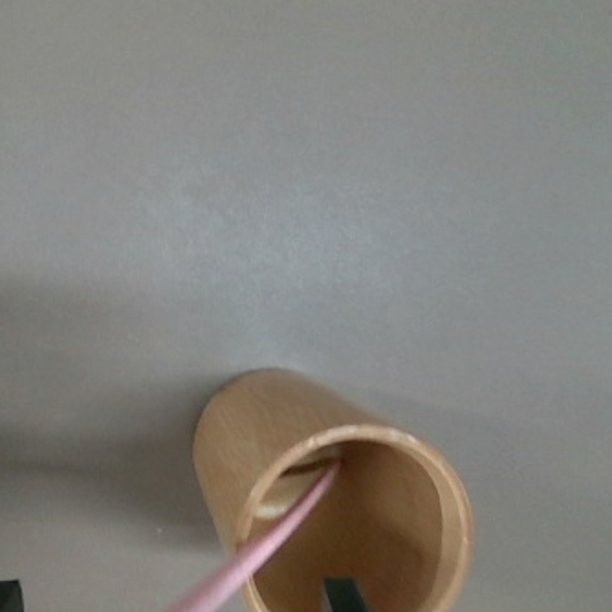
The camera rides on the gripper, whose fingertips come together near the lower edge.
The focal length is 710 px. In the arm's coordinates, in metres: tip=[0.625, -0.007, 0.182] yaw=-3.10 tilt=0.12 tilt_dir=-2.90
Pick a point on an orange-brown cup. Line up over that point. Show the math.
Orange-brown cup: at (361, 539)
Where the gripper would land: (149, 442)
Offset right in the picture ≈ 0.082 m
Offset up in the picture ≈ -0.027 m
Picture right, in the arm's axes = (cos(yaw), sin(yaw)) = (cos(-3.10), sin(-3.10)) = (-0.999, -0.042)
Picture up, in the arm's axes = (-sin(yaw), cos(yaw)) = (0.042, -0.999)
Move = offset right × picture right + offset up × picture up = 0.082 × (-0.999, -0.042) + (-0.027) × (0.042, -0.999) = (-0.083, 0.024) m
New position = tip + move = (0.625, -0.007) + (-0.083, 0.024) = (0.542, 0.017) m
Length of the move = √((-0.083)² + 0.024²) = 0.086 m
Lined up to begin with (within 0.02 m)? 0.086 ≥ 0.02, so no
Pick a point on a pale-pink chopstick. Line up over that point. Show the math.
Pale-pink chopstick: at (215, 603)
Where the gripper would land: (149, 442)
Offset right in the picture ≈ 0.013 m
Offset up in the picture ≈ -0.013 m
Picture right, in the arm's axes = (cos(yaw), sin(yaw)) = (cos(-3.10), sin(-3.10)) = (-0.999, -0.042)
Picture up, in the arm's axes = (-sin(yaw), cos(yaw)) = (0.042, -0.999)
Move = offset right × picture right + offset up × picture up = 0.013 × (-0.999, -0.042) + (-0.013) × (0.042, -0.999) = (-0.014, 0.012) m
New position = tip + move = (0.625, -0.007) + (-0.014, 0.012) = (0.611, 0.005) m
Length of the move = √((-0.014)² + 0.012²) = 0.018 m
Lined up to begin with (within 0.02 m)? 0.018 < 0.02, so yes
